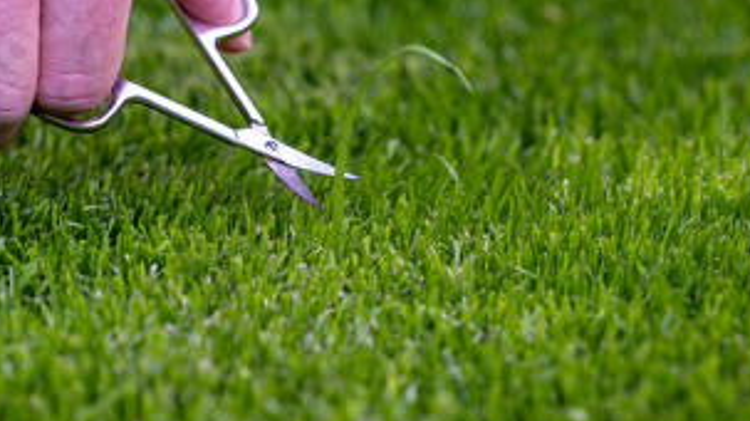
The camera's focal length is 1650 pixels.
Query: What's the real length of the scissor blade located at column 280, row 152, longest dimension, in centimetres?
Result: 2.8 centimetres
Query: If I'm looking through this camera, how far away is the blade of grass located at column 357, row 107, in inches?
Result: 14.9 inches
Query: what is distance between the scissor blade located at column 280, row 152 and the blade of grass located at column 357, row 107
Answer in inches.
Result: 1.1 inches
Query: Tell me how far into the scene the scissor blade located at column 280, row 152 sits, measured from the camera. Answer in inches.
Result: 14.2 inches
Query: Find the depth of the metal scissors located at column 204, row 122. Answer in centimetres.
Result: 35.5 centimetres
